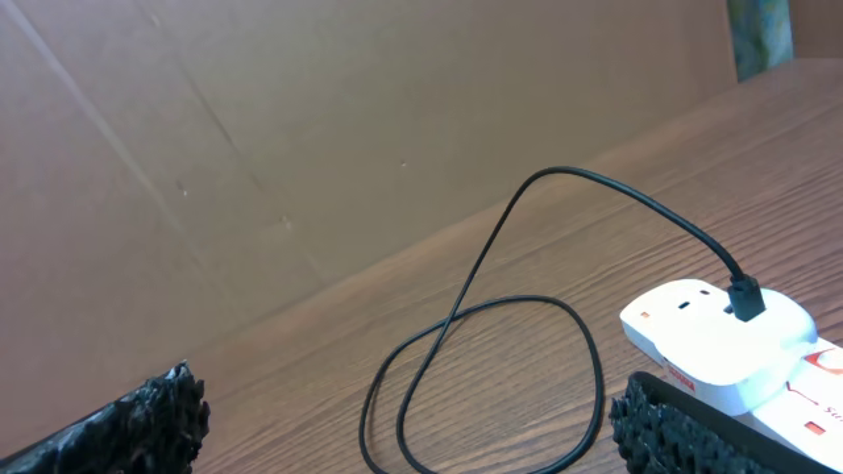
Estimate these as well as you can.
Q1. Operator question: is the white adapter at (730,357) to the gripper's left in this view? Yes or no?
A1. No.

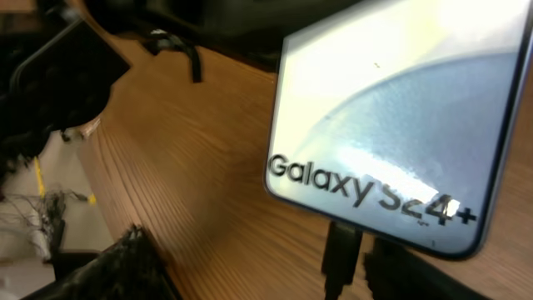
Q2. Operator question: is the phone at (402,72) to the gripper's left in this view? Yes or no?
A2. No.

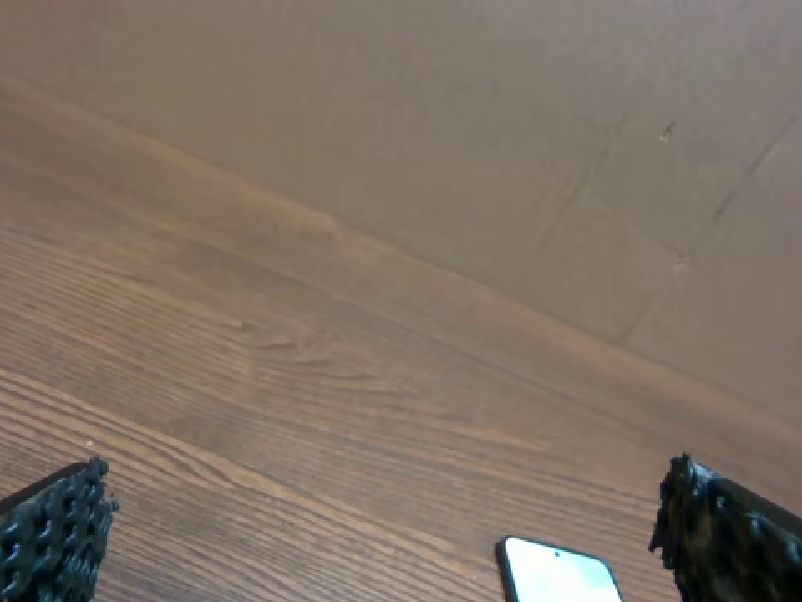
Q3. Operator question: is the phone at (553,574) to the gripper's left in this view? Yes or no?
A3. No.

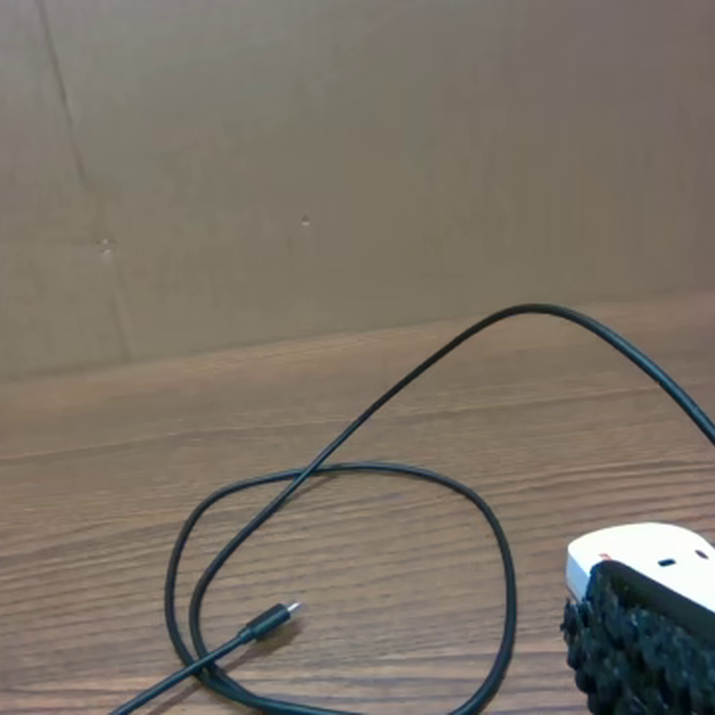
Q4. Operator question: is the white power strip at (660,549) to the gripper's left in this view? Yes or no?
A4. No.

